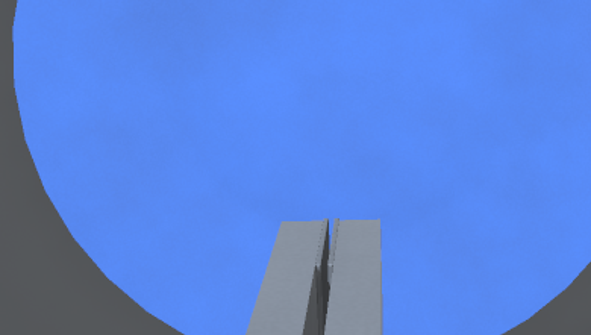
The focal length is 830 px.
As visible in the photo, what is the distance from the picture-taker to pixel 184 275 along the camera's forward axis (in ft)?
0.970

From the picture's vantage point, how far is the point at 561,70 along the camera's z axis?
0.269 m

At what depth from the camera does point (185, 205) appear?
0.297 meters

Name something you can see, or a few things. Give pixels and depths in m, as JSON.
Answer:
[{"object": "plate", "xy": [340, 56], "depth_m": 0.280}]

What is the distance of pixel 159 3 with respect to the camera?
0.911 feet

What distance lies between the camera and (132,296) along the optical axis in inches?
11.49

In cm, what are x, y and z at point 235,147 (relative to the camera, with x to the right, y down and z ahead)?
(-2.0, -0.7, 29.4)

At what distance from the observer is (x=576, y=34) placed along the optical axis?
26.1 cm

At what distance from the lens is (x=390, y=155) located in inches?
11.39

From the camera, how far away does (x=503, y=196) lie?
28.6 cm
